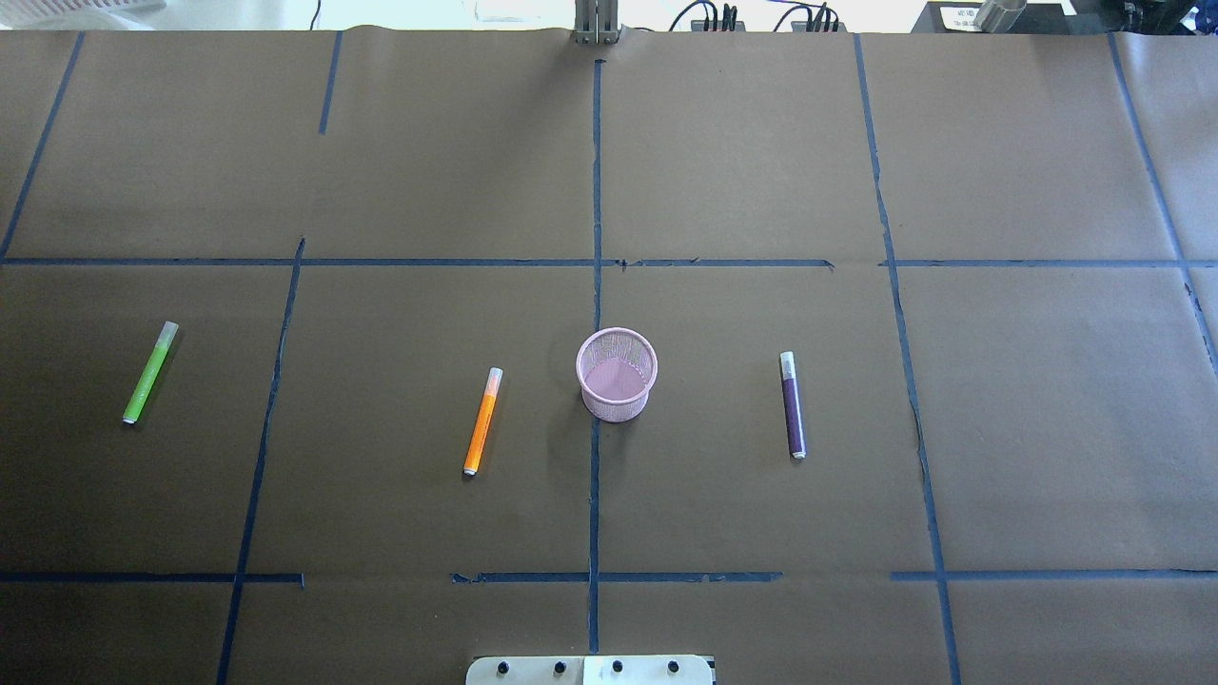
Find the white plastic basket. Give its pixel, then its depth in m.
(38, 9), 1.129 m
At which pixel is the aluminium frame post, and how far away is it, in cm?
(597, 21), 98.8 cm
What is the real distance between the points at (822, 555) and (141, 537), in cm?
78.4
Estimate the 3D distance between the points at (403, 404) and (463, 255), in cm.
21.7
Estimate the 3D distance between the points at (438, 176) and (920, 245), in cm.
67.7
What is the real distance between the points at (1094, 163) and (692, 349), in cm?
66.5
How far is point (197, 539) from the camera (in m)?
0.77
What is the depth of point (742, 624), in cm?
74.0
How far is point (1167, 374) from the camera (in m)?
0.85
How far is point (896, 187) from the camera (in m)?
0.94
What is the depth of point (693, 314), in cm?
87.3
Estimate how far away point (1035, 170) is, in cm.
95.9
